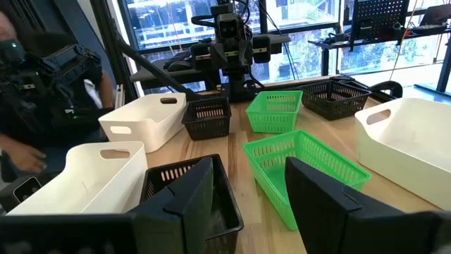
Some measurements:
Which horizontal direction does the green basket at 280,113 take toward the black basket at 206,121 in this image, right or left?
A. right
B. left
B

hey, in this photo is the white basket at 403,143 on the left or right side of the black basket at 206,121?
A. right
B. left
A

